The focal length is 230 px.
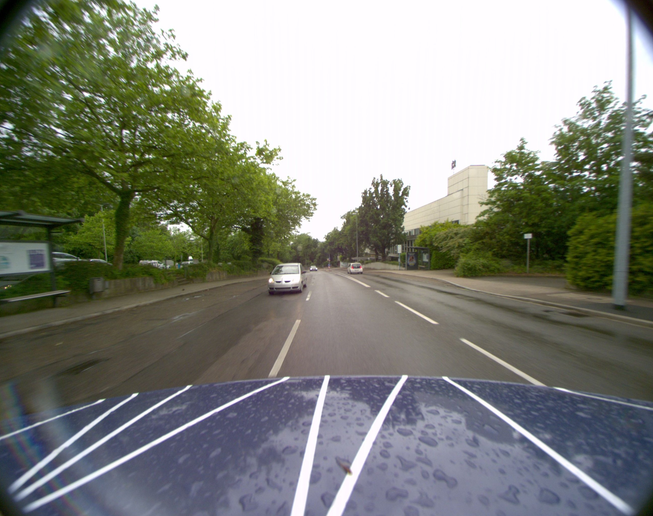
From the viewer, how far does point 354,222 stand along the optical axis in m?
45.1

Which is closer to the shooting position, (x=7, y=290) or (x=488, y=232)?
(x=7, y=290)

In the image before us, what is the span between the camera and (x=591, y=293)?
27.8 feet

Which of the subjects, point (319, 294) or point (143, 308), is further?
point (319, 294)

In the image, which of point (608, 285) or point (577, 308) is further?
point (608, 285)

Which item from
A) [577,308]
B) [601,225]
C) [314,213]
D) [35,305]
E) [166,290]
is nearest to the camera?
[577,308]

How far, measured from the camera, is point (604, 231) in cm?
808

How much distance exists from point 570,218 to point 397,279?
11021 millimetres

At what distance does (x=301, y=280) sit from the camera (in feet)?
38.4

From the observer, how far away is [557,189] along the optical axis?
56.4ft

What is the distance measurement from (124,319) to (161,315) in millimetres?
1012

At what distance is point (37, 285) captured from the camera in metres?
8.04

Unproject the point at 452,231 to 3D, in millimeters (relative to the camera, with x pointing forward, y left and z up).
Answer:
(20444, -11214, 2325)

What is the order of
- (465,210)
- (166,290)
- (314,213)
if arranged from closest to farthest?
(166,290)
(314,213)
(465,210)

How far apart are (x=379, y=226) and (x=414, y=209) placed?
20589 millimetres

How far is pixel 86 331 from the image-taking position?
620 centimetres

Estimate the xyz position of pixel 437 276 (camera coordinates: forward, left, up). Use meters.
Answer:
(18.62, -9.07, -1.54)

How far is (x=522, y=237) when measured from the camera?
16.3 m

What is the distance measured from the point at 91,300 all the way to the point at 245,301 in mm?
5807

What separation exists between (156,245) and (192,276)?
48.2 metres

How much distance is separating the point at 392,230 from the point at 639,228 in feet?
104

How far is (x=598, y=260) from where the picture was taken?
809 cm

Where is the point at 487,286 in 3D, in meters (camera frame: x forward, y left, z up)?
(12.25, -8.62, -1.51)
